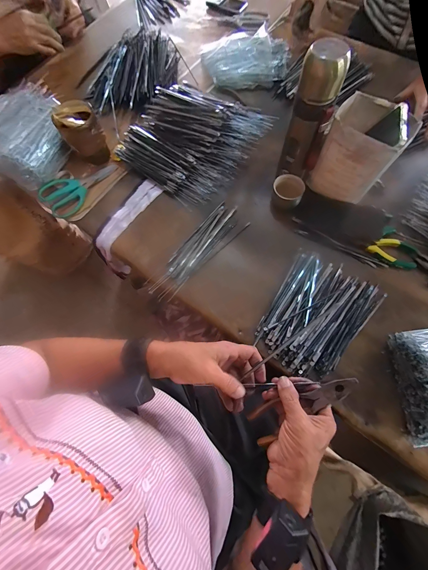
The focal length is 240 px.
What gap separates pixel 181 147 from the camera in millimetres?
568

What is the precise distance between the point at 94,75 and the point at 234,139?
51.2 cm

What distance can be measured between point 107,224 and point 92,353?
0.325 metres

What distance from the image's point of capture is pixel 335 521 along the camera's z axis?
1.591ft

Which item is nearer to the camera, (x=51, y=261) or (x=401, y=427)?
(x=401, y=427)

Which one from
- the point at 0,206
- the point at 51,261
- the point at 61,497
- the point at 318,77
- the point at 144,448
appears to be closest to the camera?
the point at 61,497

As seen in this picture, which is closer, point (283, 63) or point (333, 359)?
point (333, 359)

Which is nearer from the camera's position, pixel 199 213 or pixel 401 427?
pixel 401 427

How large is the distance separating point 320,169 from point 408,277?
0.277m

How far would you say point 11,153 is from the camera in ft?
1.783

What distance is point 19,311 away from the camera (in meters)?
1.179

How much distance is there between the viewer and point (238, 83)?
0.668m

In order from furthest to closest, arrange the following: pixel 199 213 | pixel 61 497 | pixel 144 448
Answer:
pixel 199 213 → pixel 144 448 → pixel 61 497

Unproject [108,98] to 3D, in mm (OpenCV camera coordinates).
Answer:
(-281, -499, 673)

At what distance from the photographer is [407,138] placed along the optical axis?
0.390 meters

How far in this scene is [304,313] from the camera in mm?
449

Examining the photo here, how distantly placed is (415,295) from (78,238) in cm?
129.0

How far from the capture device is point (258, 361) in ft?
1.078

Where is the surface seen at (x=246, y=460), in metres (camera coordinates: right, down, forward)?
(0.056, 0.303, 0.411)

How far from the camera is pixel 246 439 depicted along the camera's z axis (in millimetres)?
403

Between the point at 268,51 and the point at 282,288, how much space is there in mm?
628

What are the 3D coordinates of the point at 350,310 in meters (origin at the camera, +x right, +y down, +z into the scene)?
(0.249, 0.047, 0.438)

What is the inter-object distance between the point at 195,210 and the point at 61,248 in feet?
2.986
